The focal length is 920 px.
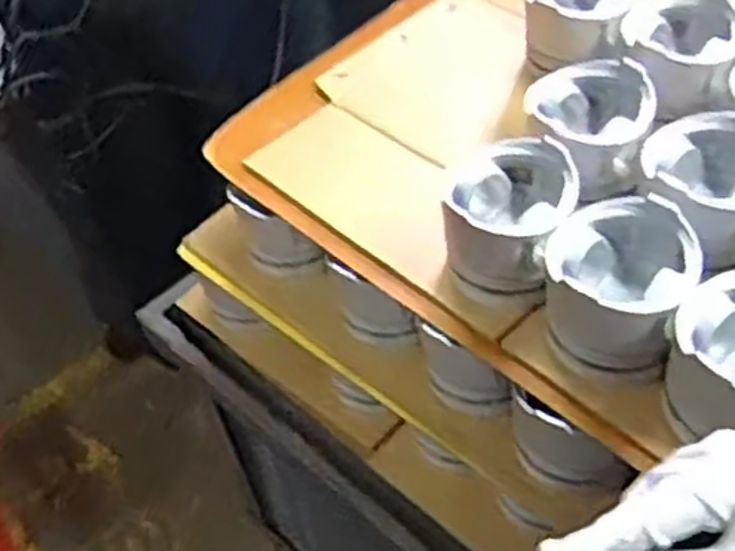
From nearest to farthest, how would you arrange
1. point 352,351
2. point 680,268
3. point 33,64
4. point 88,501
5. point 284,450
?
1. point 680,268
2. point 352,351
3. point 284,450
4. point 33,64
5. point 88,501

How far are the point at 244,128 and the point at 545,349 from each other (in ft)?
1.307

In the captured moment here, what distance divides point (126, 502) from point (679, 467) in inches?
53.53

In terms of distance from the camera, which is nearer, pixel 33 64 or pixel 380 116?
pixel 380 116

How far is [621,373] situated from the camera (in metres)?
0.649

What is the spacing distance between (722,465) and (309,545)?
0.969 m

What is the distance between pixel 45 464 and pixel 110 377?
19.5 centimetres

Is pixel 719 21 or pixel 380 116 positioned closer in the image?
pixel 719 21

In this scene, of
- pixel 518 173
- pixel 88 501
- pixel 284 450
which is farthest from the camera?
pixel 88 501

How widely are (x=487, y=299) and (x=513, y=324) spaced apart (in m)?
0.027

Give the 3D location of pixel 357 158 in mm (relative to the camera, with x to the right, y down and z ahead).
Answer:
(-9, -111, 867)

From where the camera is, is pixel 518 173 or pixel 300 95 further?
pixel 300 95

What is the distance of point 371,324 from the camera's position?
2.732ft

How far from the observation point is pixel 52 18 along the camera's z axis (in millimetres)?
1023

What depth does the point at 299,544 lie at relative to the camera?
130.0cm

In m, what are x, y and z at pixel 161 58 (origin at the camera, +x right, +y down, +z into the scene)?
(-0.239, -0.252, 1.077)

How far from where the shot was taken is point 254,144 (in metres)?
0.895

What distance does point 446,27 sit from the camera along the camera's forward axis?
99.2 cm

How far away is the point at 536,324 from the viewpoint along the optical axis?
2.289 feet

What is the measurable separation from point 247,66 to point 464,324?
569 mm

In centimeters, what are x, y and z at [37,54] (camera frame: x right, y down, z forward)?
(-37.2, -25.1, 105.6)

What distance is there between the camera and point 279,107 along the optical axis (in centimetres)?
92.4

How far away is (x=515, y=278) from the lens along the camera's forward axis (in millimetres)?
696
